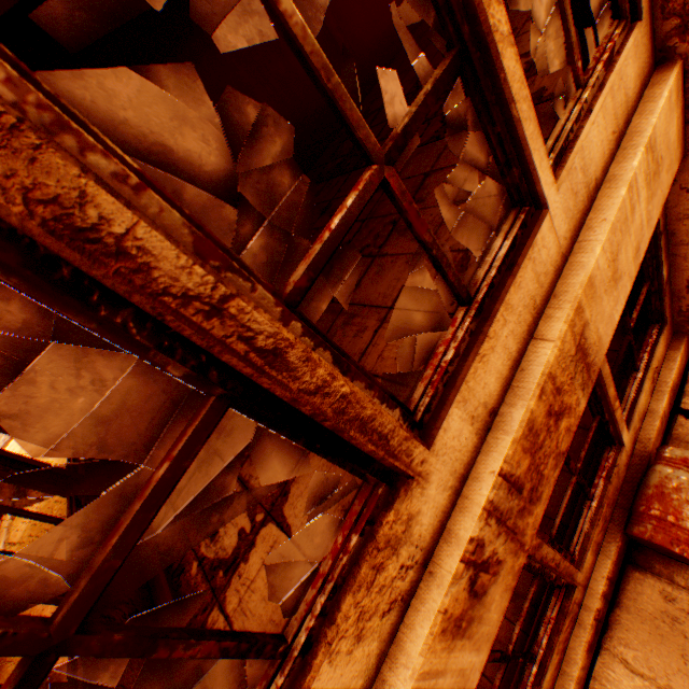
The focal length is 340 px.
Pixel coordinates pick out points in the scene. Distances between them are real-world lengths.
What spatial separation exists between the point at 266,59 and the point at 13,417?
8.71 m

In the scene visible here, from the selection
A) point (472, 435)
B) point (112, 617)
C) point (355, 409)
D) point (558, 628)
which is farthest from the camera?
point (558, 628)

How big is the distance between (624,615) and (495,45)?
187 inches

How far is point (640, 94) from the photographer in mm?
2156

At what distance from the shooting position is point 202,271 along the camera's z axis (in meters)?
0.71

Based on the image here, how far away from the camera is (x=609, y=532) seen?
3449mm

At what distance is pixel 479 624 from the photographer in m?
1.57

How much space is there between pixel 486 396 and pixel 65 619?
1.50m

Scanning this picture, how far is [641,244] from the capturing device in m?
2.25

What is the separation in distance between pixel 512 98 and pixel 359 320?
1.76 metres

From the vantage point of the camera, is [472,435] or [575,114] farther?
[575,114]

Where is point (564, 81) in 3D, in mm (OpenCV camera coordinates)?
(1871, -2237, 2928)

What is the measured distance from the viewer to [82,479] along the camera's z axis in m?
3.28

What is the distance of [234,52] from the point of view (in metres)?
7.56

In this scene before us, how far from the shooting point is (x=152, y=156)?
343 inches

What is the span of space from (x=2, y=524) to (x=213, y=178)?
24.3m

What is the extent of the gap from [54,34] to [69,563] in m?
3.73

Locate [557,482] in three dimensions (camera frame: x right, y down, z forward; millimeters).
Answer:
(2429, 1580, 3936)

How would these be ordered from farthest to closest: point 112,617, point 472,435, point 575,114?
point 112,617, point 575,114, point 472,435

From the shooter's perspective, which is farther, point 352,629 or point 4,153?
point 352,629

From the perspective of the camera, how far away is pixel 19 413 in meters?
4.00

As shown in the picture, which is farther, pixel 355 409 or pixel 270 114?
pixel 270 114

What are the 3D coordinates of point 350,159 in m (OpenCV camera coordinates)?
(0.09, -2.82, 5.27)
